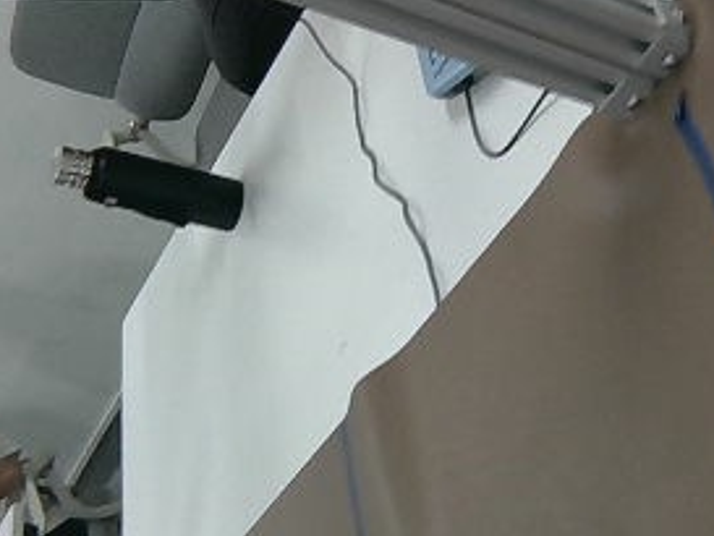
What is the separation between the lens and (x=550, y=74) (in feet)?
2.076

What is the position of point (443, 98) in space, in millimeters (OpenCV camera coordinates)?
(80, -156, 1106)

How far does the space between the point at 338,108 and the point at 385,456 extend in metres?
0.561

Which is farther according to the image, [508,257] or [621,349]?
[508,257]

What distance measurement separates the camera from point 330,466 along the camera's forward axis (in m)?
0.926

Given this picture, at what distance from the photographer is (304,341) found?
1.277m

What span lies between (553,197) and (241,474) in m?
0.728

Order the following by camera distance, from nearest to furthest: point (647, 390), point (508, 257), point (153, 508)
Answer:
1. point (647, 390)
2. point (508, 257)
3. point (153, 508)

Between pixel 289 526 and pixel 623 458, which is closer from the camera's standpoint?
pixel 623 458

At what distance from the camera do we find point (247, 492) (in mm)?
1332

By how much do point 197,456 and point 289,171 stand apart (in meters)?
0.364

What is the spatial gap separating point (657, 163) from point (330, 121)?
0.724m

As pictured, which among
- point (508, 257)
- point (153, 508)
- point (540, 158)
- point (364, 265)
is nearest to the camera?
point (508, 257)

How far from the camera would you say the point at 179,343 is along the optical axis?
163.6cm

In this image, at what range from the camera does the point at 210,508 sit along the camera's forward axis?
4.642ft

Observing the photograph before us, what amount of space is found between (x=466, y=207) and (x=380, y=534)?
0.315 m

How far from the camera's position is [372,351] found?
3.720 ft

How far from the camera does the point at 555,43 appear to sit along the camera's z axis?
615mm

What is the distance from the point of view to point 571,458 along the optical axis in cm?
66.1

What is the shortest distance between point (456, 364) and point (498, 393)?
57mm

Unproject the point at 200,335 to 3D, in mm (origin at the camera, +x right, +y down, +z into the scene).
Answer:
(-199, 87, 1568)

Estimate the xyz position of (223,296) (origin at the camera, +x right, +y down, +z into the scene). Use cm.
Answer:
(-16.4, 3.5, 152.0)
